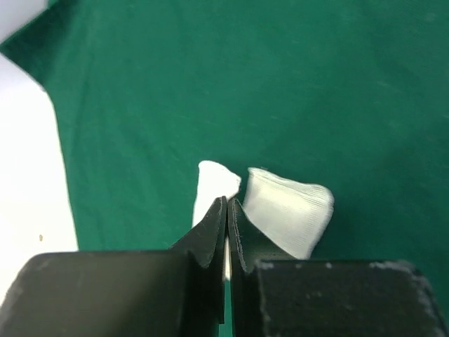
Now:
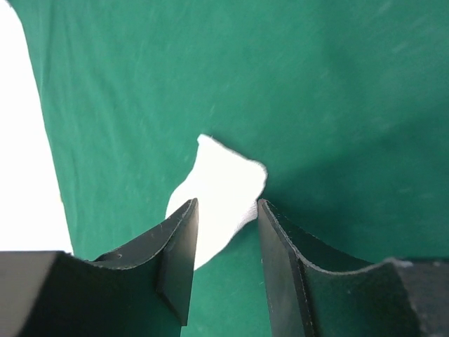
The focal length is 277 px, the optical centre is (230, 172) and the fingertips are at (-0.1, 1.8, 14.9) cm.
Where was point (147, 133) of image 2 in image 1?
[187, 180]
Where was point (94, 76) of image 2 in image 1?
[126, 135]
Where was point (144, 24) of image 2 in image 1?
[181, 79]
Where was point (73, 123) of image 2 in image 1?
[101, 186]
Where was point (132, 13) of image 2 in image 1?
[168, 72]
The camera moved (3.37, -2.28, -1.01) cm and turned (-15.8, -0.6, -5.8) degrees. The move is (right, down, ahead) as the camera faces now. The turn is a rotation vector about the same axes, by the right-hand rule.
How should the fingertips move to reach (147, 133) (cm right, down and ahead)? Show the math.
Match in image 1: (187, 180)
Lens distortion: small
Without the rotation = (187, 180) rotated by (15.8, 0.6, 5.8) degrees = (192, 98)
Shift in x = 192 - 147 = 45 px
Pixels from centre = 192 - 230 = -38 px
Depth = (focal length * move right - pixels from centre * move ahead) / shift = (277 * 3.37 - (-38) * (-1.01)) / 45 = (933.49 - 38.38) / 45 = 895.11 / 45 = 19.9 cm
Right of the camera = (x - centre x) * depth / focal length = (147 - 230) * 19.9 / 277 = -6.0 cm
Down from the camera = (y - centre y) * depth / focal length = (133 - 172) * 19.9 / 277 = -2.8 cm
From the fingertips = (right, down, depth) - fingertips = (-6.0, -2.8, 19.9) - (-0.1, 1.8, 14.9) = (-5.9, -4.6, 5.0) cm
Between the fingers? no
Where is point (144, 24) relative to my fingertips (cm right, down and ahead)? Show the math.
Match in image 1: (181, 79)
Lens distortion: small
Without the rotation = (181, 79) rotated by (15.8, 0.6, 5.8) degrees = (192, -22)
Shift in x = 192 - 144 = 48 px
Pixels from centre = 192 - 230 = -38 px
Depth = (focal length * move right - pixels from centre * move ahead) / shift = (277 * 3.37 - (-38) * (-1.01)) / 48 = (933.49 - 38.38) / 48 = 895.11 / 48 = 18.6 cm
Right of the camera ~ -5.8 cm
Down from the camera ~ -10.1 cm
From the fingertips = (right, down, depth) - fingertips = (-5.8, -10.1, 18.6) - (-0.1, 1.8, 14.9) = (-5.7, -11.9, 3.7) cm
Between the fingers? no
